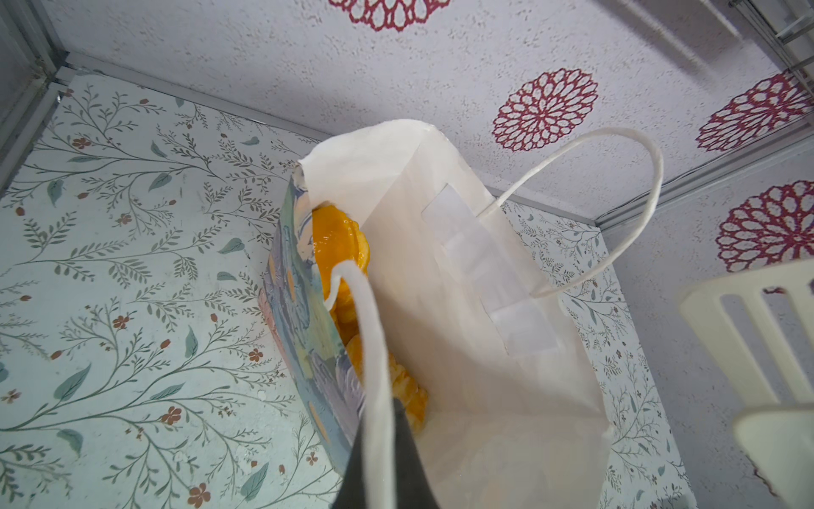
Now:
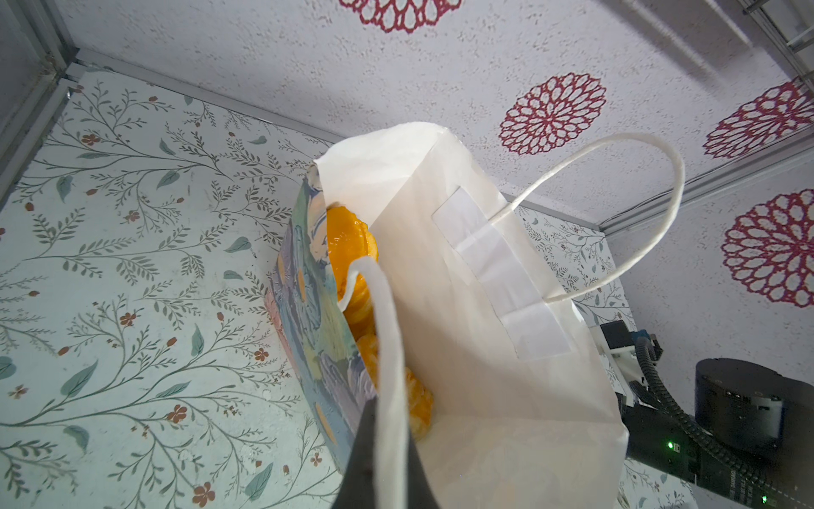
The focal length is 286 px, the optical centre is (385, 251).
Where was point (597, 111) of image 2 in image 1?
[589, 106]
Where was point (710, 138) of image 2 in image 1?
[703, 131]
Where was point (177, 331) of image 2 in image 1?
[170, 333]
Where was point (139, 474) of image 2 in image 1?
[134, 476]
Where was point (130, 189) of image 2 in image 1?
[122, 192]
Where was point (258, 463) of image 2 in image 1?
[254, 463]
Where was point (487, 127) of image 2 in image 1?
[480, 123]
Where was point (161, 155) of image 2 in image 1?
[153, 158]
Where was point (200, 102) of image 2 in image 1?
[192, 104]
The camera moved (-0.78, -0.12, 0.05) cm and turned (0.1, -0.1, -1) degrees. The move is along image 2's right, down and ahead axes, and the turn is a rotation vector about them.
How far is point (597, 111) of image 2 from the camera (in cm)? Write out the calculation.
Match in image 1: (589, 106)
Lens distortion: small, but non-square pixels can throw off triangulation
Depth by eye ≈ 51.6 cm
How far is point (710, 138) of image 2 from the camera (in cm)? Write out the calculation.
Match in image 1: (703, 131)
Lens distortion: small
Corrected for the turn = (703, 131) rotated by (-0.1, 0.1, 1) degrees = (706, 137)
Disparity in x = 706 − 710 = -4 px, too small to triangulate
Depth by eye ≈ 58.3 cm
